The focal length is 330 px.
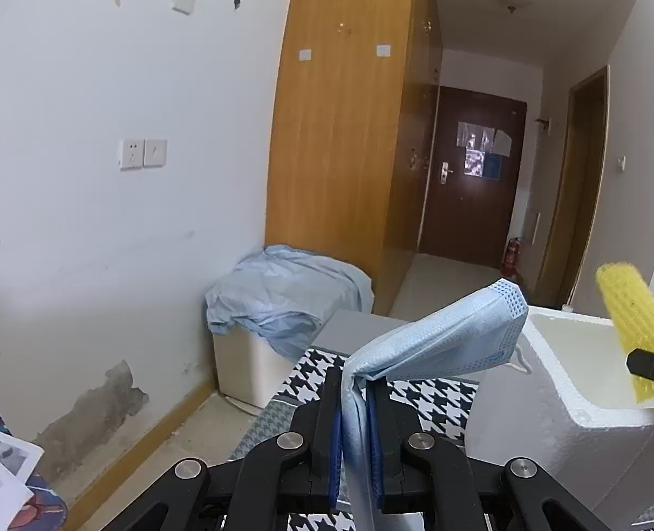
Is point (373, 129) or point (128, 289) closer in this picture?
point (128, 289)

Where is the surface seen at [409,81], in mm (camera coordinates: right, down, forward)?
(374, -890, 1378)

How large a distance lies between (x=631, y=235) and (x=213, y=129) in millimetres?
1964

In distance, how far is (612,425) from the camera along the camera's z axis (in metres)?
0.12

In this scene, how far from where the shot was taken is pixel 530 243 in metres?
2.96

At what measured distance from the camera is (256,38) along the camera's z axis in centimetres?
115.2

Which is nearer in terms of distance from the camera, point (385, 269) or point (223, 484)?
point (223, 484)

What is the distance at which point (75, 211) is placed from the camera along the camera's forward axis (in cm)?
66.1

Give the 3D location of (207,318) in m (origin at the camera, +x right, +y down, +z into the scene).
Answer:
(-0.453, 0.194, 1.186)

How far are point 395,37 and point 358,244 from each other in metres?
0.97

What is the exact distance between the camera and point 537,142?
3.02 metres

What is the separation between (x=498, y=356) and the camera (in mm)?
124

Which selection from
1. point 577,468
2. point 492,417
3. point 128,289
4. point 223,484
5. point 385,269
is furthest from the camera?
point 385,269

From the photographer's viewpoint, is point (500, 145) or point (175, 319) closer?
point (175, 319)

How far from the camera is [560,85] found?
2.25m

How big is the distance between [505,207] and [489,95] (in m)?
1.34

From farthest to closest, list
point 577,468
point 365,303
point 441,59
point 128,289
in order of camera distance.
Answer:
1. point 441,59
2. point 365,303
3. point 128,289
4. point 577,468

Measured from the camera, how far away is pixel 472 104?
3231 millimetres

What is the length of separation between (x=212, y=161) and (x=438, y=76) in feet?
10.33

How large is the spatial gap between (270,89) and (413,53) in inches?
27.25

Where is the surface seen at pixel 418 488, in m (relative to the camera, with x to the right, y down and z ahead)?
(0.020, 0.050, 0.060)

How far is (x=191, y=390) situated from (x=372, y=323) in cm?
101.6

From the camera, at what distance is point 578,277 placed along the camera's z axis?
1.73 metres
